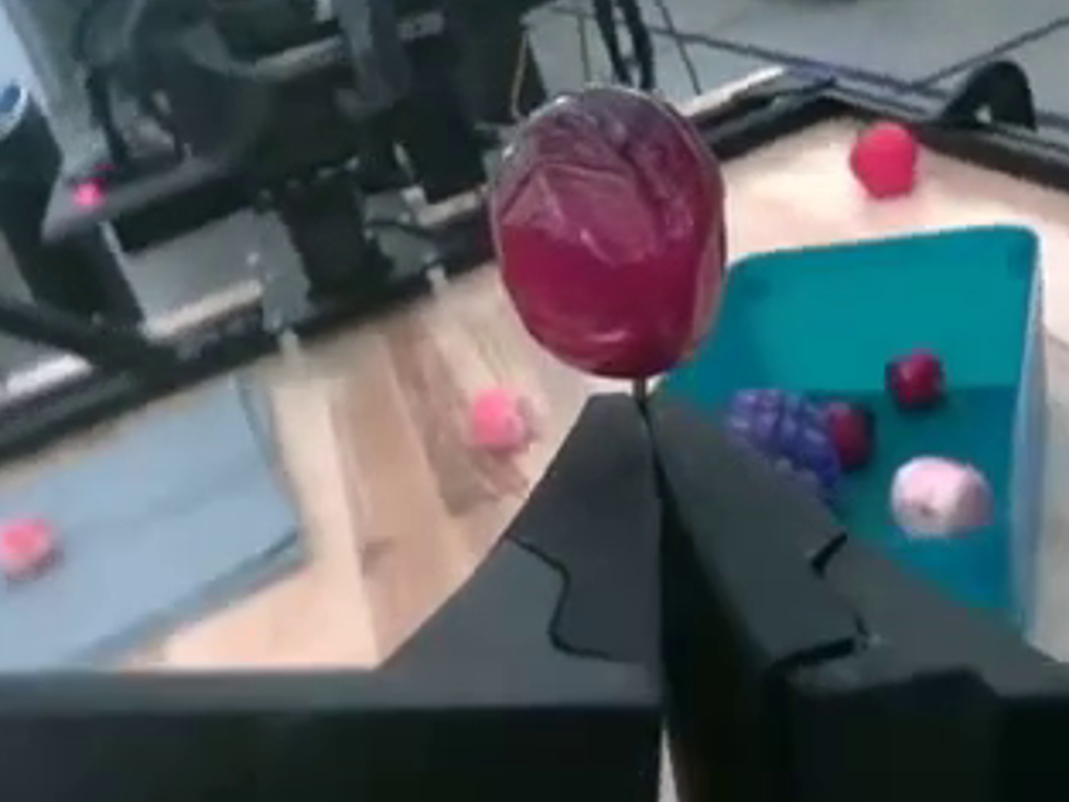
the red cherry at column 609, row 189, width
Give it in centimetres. 2.0
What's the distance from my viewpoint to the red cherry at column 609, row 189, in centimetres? 9.8
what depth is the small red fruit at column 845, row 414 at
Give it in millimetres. 420
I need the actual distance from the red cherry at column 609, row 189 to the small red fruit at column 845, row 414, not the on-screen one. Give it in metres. 0.347
